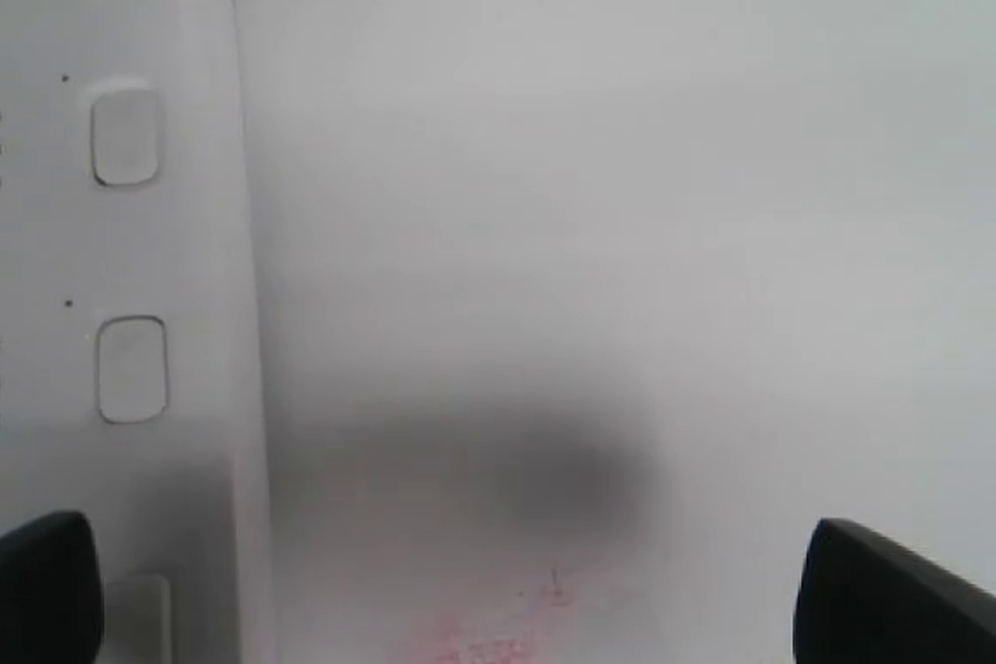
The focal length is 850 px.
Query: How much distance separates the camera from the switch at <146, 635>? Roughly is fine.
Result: It's 13 centimeters away.
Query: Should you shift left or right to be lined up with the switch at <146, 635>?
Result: Should be left.
